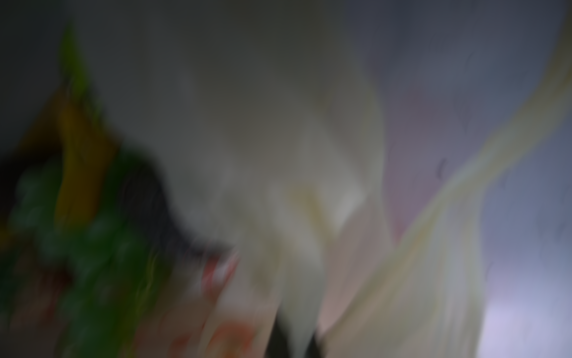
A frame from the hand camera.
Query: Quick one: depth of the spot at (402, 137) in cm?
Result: About 11.6 cm.
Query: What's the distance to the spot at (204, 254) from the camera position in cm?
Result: About 10.9 cm.
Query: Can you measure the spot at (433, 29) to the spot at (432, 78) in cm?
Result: About 2.6 cm.
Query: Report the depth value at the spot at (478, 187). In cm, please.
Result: About 10.4 cm.
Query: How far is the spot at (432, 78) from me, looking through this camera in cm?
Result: About 11.3 cm.
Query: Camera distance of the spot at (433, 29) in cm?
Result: About 11.4 cm.
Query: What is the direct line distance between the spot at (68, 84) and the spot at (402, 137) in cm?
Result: About 17.9 cm.
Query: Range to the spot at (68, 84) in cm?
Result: About 10.2 cm.
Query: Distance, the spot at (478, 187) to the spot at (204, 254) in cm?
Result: About 14.9 cm.
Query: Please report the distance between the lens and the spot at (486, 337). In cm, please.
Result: About 10.1 cm.
